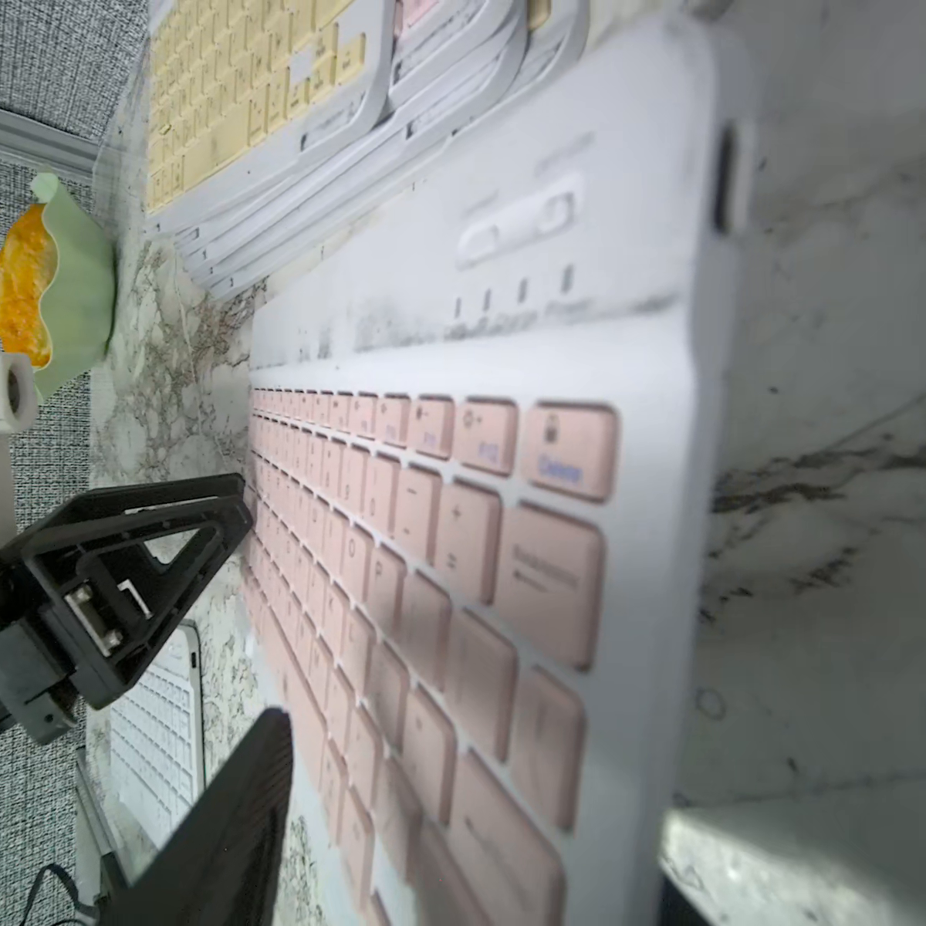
does the yellow-keyed keypad located at column 248, row 62 fall within 50 centimeters of gripper tips Answer: Yes.
